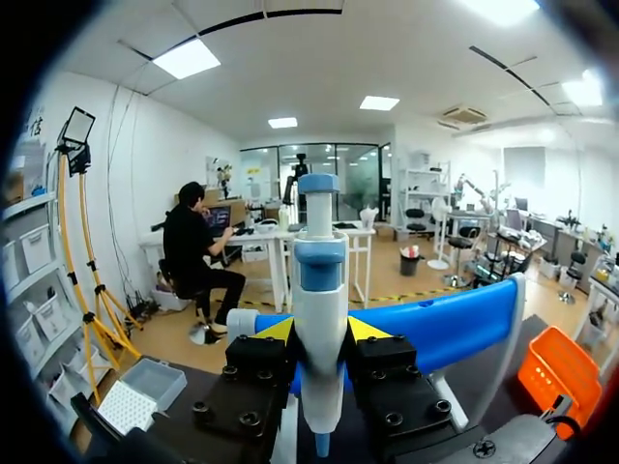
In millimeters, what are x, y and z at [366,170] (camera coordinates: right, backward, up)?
(1325, -5487, 2031)

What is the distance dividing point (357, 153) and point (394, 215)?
2.12 metres

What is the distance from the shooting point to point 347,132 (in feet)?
16.72

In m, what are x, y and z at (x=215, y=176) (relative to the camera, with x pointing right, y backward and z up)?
(-2.228, -3.838, 1.408)

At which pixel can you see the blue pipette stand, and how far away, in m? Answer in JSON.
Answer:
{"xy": [441, 329], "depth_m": 0.136}

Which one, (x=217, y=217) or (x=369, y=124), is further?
(x=369, y=124)

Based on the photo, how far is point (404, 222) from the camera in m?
4.17

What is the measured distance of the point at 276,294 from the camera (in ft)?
5.80

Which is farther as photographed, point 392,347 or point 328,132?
point 328,132

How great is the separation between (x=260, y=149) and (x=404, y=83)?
4297mm

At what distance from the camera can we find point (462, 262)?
2.53m

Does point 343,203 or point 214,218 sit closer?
point 214,218

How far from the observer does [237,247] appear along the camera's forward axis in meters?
3.21

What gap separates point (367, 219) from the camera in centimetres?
160.1

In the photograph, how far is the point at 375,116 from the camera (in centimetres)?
363.1

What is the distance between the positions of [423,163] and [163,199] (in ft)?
16.13

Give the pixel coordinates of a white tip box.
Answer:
(136, 396)

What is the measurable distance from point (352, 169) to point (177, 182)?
443.7cm

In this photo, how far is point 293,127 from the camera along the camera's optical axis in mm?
4452
